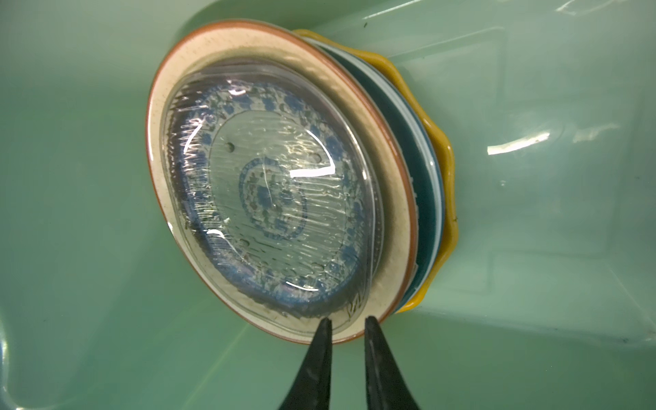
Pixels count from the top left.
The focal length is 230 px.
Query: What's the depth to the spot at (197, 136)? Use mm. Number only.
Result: 130
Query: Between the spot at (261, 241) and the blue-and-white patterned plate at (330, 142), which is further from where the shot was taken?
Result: spot at (261, 241)
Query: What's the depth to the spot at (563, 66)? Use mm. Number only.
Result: 108
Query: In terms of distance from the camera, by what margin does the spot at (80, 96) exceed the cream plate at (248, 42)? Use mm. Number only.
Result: 30
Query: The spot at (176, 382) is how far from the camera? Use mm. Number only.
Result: 158
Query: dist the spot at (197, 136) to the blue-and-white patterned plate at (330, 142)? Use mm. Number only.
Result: 83
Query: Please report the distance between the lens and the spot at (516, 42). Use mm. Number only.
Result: 111
